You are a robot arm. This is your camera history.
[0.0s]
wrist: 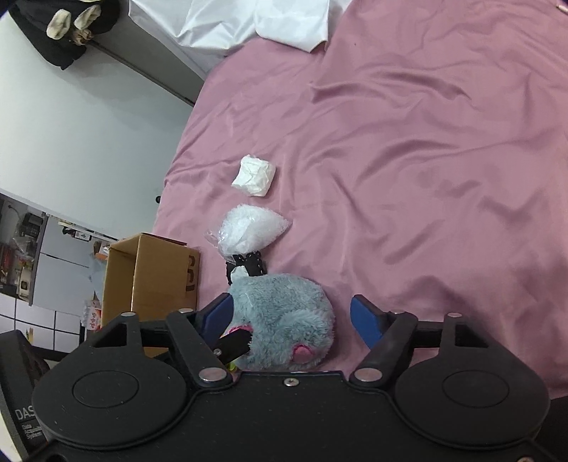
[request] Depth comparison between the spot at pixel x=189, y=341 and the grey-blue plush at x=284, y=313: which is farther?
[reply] grey-blue plush at x=284, y=313
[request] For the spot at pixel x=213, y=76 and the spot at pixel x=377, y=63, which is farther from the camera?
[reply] spot at pixel x=213, y=76
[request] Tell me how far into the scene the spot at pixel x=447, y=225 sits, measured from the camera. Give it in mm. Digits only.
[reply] 158
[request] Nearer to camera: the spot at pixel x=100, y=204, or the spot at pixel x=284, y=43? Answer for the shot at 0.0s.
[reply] spot at pixel x=284, y=43
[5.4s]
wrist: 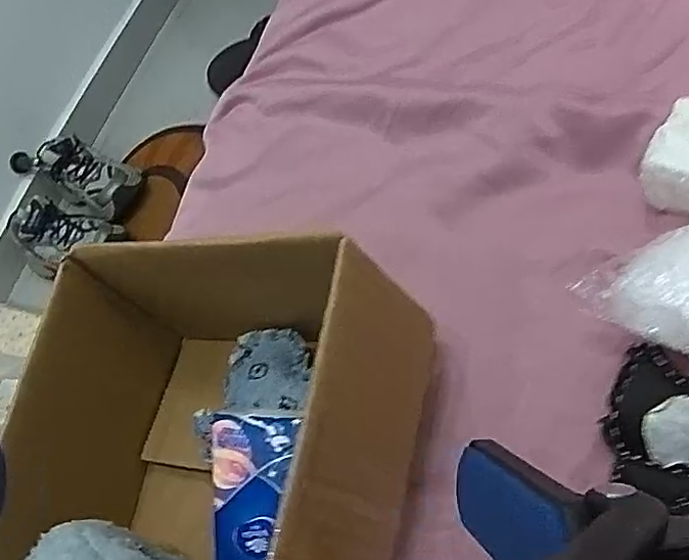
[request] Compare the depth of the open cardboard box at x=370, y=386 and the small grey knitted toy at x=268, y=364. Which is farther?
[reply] small grey knitted toy
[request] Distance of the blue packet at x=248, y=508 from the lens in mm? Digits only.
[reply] 306
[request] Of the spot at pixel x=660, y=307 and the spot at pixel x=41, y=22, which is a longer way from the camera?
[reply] spot at pixel x=41, y=22
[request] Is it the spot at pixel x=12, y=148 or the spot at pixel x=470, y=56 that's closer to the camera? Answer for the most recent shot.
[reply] spot at pixel x=470, y=56
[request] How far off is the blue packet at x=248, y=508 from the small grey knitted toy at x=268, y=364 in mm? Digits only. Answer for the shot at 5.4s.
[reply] 68
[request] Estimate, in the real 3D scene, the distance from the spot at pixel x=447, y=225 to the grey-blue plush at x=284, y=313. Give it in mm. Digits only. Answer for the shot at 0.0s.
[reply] 123
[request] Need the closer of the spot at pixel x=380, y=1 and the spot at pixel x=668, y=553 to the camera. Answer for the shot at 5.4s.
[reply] spot at pixel x=668, y=553
